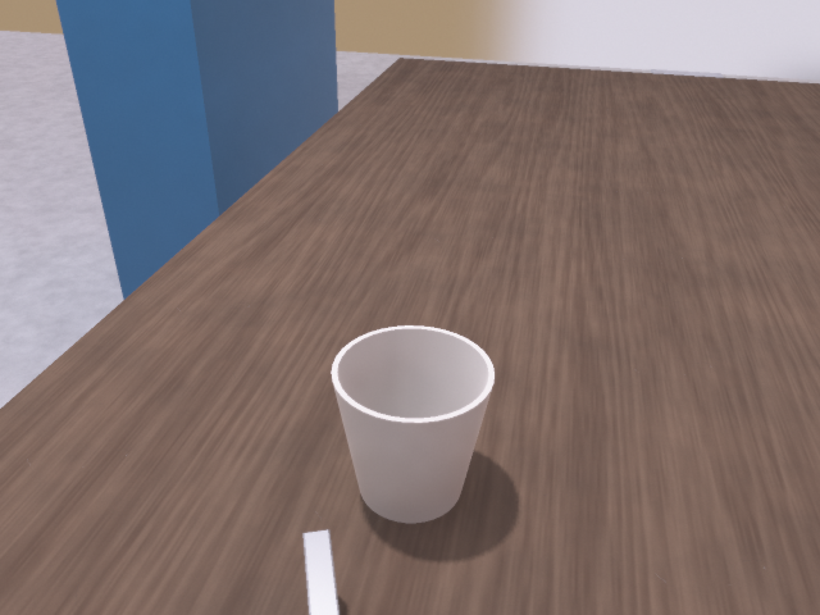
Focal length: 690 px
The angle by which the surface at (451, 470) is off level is 81 degrees.
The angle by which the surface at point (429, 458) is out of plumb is 9 degrees.
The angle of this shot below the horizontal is 31 degrees.
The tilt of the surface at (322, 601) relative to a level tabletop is 0 degrees.
